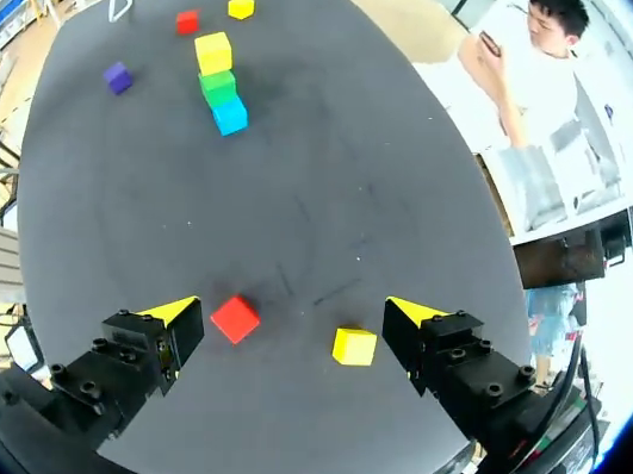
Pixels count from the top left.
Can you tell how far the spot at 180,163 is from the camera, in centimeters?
22.9 centimeters

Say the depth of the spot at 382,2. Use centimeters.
163.6 centimeters

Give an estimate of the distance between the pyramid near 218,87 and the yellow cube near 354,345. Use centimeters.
26.8 centimeters

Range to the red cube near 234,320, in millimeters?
190 millimeters

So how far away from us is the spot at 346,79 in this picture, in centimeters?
30.0 centimeters

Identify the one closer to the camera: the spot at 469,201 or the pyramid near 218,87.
The pyramid near 218,87

